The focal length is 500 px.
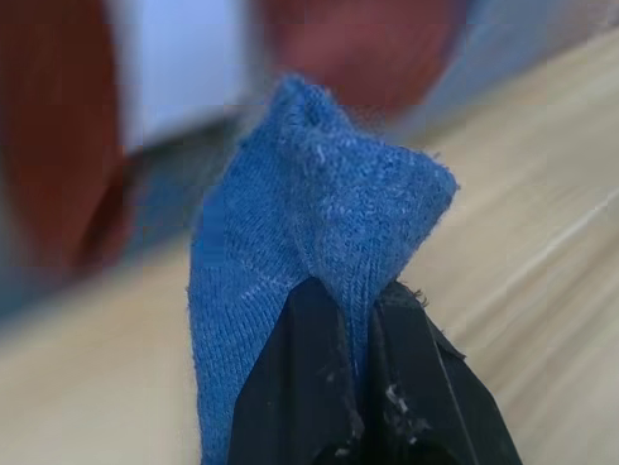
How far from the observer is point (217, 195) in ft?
0.414

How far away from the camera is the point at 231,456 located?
2.34 inches

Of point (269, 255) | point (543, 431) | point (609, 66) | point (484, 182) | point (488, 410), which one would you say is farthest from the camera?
point (609, 66)

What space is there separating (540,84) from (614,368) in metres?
0.194

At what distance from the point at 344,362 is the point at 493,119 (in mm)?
242

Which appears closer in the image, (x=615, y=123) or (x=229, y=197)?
(x=229, y=197)

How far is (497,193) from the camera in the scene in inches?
9.27

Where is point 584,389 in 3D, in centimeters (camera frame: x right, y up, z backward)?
(9.7, -5.6, -17.4)

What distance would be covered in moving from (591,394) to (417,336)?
140 mm

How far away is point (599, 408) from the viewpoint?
17.0 cm

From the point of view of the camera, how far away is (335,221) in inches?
3.09

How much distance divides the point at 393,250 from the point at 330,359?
2.2 centimetres

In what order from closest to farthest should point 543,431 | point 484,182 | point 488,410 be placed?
point 488,410 < point 543,431 < point 484,182

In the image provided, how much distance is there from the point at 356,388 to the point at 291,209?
4.0 cm

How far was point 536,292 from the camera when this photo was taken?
200mm

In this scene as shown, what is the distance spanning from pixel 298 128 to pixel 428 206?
3.1cm

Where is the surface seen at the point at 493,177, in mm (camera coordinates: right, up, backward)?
(89, 27, -243)

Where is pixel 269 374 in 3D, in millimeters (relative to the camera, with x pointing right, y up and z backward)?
(-6, -20, -69)

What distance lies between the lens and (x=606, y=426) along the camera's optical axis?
0.544 ft

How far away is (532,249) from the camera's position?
0.705ft

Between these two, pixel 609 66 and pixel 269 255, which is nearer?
pixel 269 255

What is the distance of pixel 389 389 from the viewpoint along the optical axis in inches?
2.48

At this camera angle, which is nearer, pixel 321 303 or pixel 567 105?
pixel 321 303
